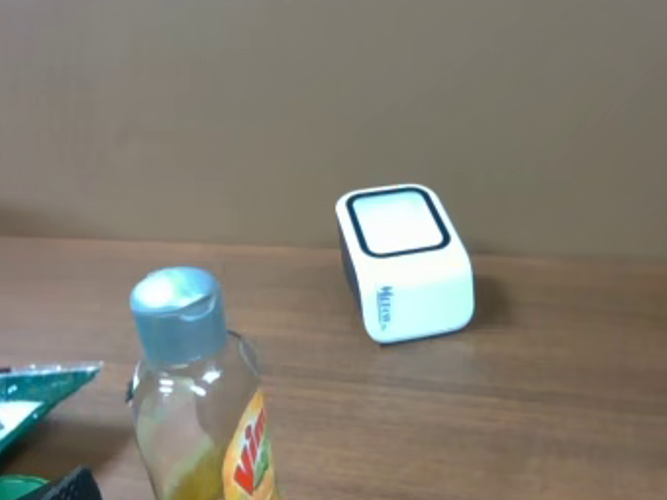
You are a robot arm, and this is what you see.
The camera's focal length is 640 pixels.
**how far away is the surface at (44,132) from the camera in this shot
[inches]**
28.6 inches from the camera.

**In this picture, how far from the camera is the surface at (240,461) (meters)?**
Somewhere near 0.241 meters.

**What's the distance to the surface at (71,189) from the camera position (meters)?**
Roughly 0.750 meters from the viewpoint.

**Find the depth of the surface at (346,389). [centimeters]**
44.2 centimeters from the camera.

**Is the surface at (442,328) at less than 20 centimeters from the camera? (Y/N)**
N

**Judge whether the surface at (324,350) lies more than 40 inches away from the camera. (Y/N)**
N

